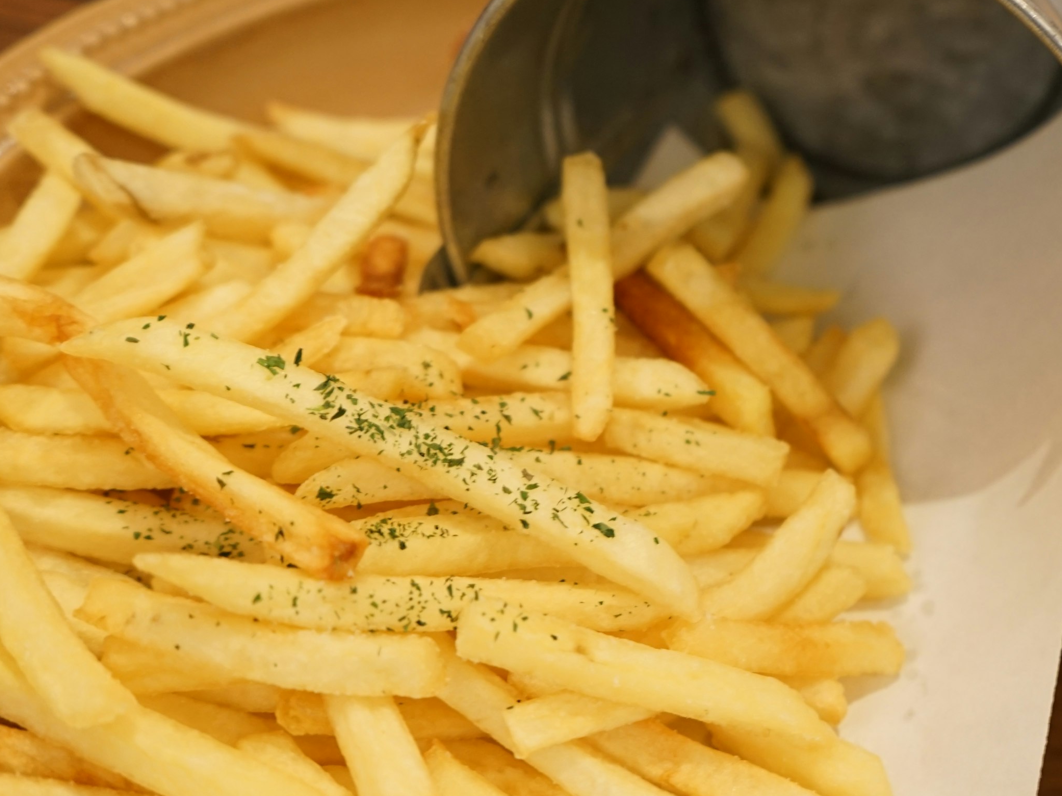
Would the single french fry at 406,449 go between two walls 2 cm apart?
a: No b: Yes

b: Yes

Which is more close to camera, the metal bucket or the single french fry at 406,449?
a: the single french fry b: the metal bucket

a: the single french fry

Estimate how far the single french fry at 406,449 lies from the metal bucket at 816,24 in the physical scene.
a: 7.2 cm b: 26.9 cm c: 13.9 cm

c: 13.9 cm

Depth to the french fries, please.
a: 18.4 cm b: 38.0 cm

a: 18.4 cm

